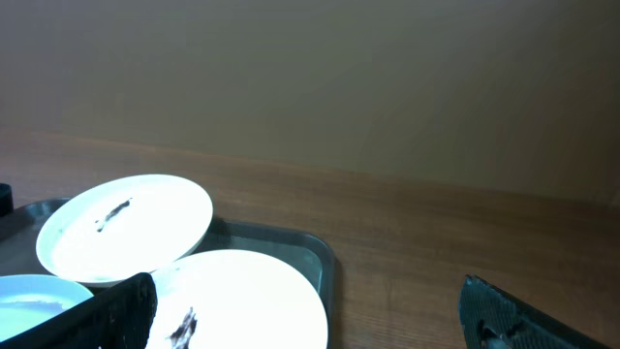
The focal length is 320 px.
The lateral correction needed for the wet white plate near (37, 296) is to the left.
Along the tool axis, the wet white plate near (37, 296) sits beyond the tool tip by 5.5in.
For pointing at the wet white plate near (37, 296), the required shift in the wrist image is down.
